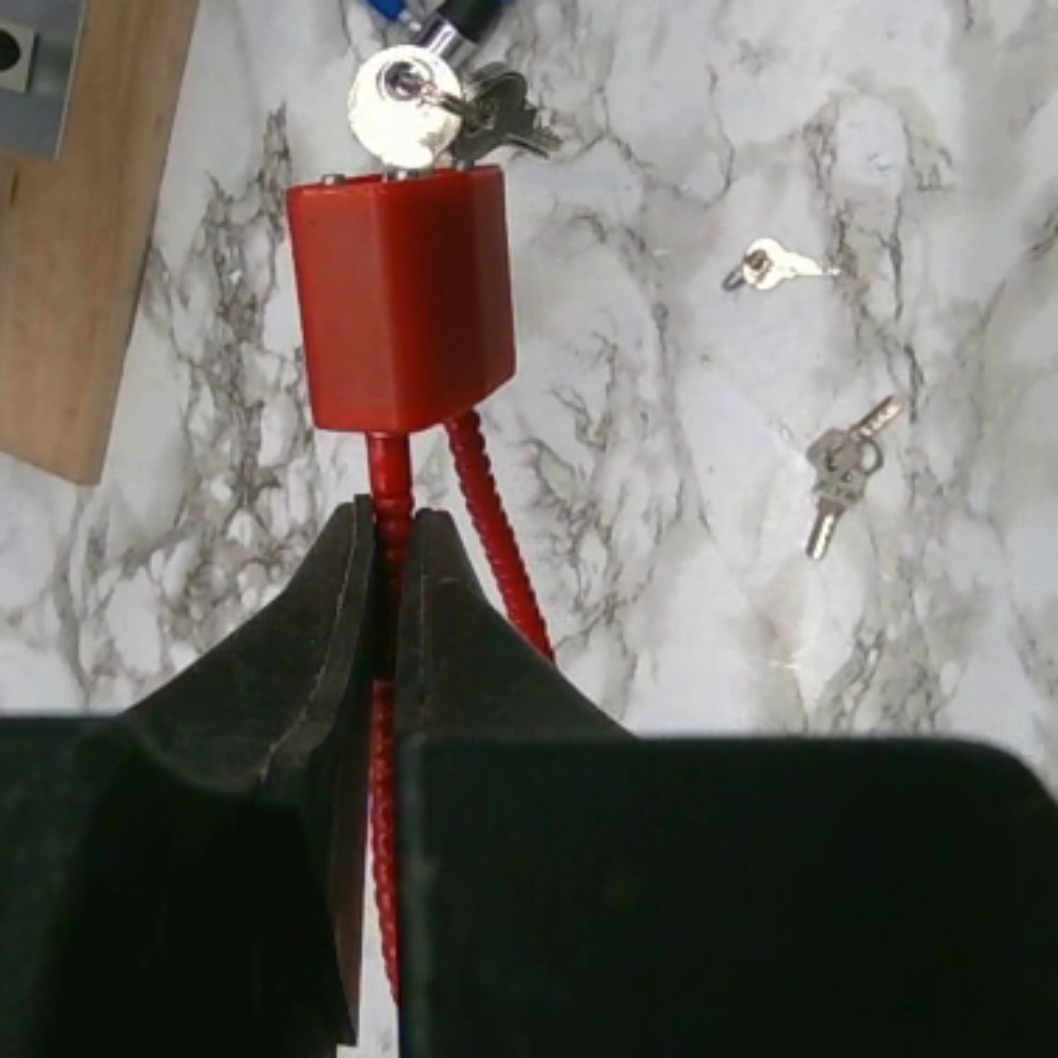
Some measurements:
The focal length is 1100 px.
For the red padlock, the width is 27 mm.
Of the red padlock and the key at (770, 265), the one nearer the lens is the red padlock.
